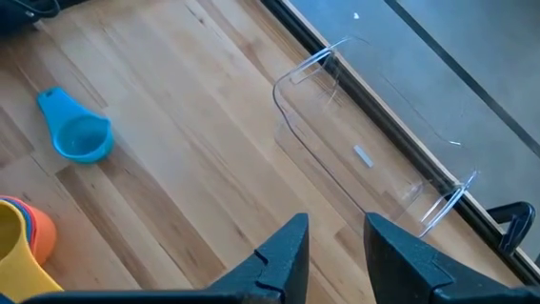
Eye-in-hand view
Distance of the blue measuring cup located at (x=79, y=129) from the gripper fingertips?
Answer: I estimate 42.5 cm.
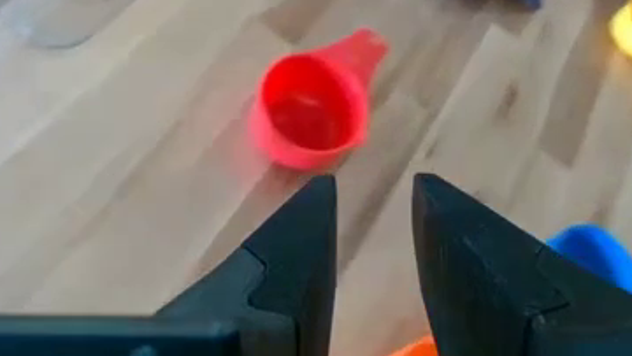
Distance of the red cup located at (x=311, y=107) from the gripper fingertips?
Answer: I estimate 33.7 cm.
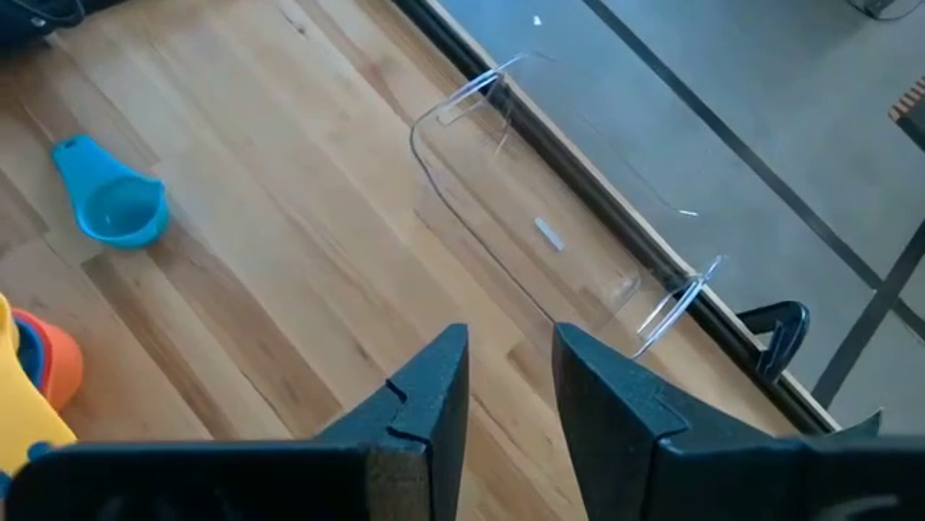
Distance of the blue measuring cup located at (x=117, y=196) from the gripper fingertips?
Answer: I estimate 42.5 cm.
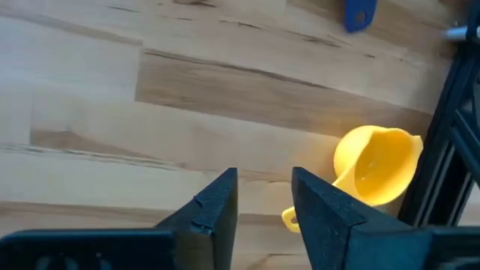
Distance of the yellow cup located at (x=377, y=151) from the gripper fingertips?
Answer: I estimate 17.0 cm.
